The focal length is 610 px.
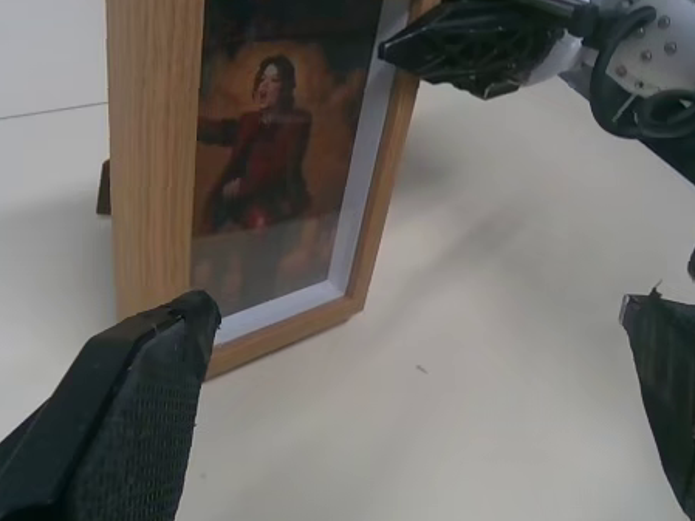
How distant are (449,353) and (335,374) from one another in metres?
0.066

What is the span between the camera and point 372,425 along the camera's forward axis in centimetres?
25.3

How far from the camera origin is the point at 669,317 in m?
0.088

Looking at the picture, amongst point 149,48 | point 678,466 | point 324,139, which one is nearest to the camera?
point 678,466

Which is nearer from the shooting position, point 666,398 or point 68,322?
point 666,398

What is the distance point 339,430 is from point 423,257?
0.416 ft

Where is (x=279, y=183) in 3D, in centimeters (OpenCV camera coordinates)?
(-2.4, -2.8, 22.1)

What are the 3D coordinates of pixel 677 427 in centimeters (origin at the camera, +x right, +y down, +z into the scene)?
(4.6, 2.3, 8.3)

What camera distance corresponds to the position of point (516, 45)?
25.4 centimetres

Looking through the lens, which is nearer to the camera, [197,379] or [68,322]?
[197,379]

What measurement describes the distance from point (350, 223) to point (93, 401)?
19.8 cm

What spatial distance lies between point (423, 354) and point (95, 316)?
0.146 metres

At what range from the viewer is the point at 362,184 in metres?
0.252

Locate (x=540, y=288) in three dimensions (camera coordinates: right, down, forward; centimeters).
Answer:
(11.9, 1.7, 37.0)

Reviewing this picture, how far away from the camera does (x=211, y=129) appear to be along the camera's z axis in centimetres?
18.7

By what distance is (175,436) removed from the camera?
0.086m

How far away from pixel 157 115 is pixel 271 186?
0.188ft

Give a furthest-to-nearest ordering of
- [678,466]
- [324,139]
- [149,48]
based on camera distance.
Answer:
[324,139]
[149,48]
[678,466]

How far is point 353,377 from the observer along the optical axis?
266 mm

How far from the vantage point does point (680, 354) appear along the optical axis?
0.083 meters

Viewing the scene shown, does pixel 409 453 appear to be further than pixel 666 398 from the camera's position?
Yes

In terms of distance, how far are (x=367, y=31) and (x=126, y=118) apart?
8.6 centimetres

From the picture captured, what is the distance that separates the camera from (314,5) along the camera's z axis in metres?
0.188
